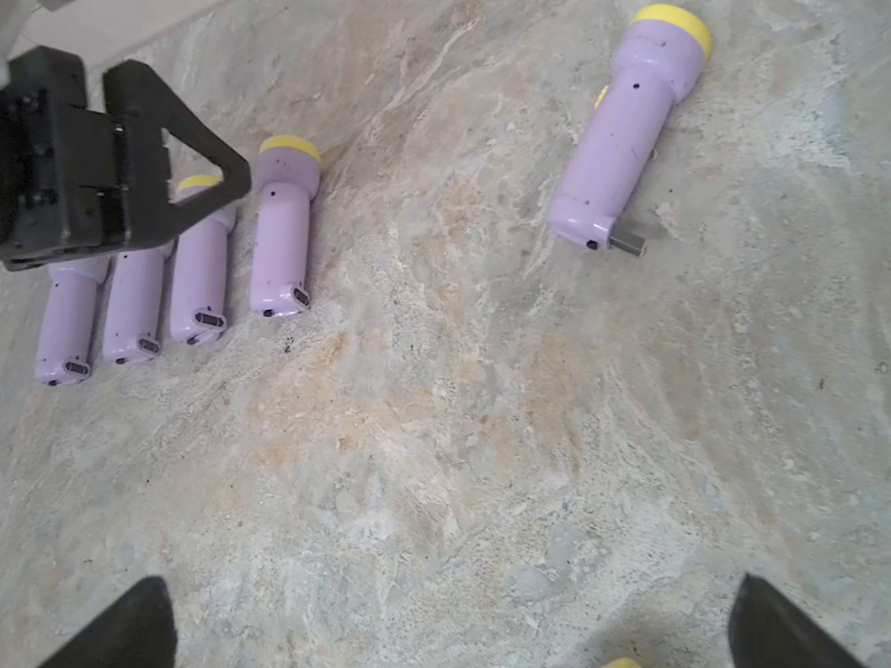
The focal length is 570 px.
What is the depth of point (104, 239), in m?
0.229
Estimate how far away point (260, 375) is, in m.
0.406
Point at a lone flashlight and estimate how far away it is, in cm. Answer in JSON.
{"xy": [626, 128], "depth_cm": 29.8}
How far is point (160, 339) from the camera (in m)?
0.472
